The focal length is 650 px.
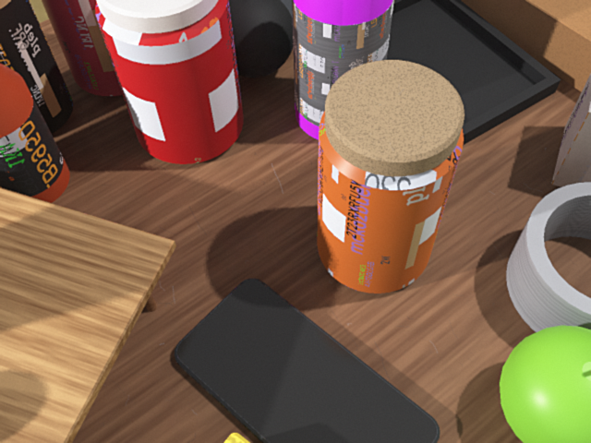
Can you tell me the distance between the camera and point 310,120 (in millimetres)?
480

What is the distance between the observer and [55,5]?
447 millimetres

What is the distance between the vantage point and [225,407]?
1.231 feet

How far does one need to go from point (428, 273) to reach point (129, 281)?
0.191 metres

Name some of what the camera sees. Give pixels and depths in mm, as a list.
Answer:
- phone [294,376]: 383 mm
- jar [385,172]: 315 mm
- ball [260,36]: 479 mm

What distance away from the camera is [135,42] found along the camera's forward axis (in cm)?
38.3

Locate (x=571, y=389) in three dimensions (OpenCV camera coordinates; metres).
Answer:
(0.134, 0.082, 0.317)

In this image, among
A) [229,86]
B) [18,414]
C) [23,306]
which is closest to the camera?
[18,414]

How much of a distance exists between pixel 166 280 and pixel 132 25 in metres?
0.161

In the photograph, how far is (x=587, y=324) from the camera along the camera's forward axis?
36.5 cm

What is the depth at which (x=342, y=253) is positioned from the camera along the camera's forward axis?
388 millimetres

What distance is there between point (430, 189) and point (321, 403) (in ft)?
0.456

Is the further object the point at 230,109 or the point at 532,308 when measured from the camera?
the point at 230,109

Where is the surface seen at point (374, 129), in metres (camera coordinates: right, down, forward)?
(0.038, -0.045, 0.317)

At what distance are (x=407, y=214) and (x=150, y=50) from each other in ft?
0.588

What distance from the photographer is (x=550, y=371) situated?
1.065 feet

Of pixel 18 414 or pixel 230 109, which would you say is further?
pixel 230 109

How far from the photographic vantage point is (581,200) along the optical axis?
15.94 inches
